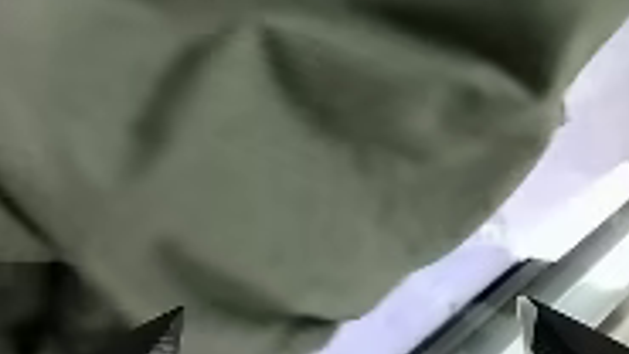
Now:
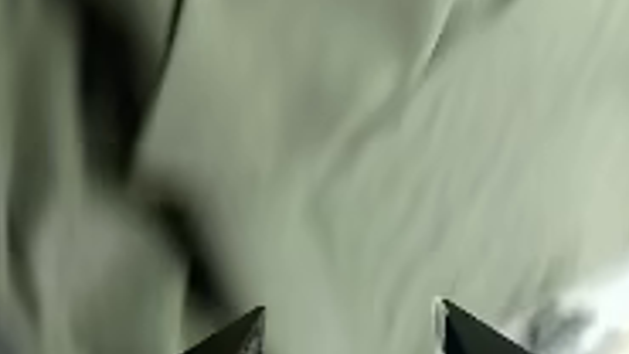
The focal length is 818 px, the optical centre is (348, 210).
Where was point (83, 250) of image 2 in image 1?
out of view
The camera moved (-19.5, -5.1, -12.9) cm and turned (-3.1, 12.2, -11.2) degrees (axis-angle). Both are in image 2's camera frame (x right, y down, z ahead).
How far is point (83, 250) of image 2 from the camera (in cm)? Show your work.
Match in image 1: out of view, so can't triangulate
Estimated depth ≈ 26.0 cm
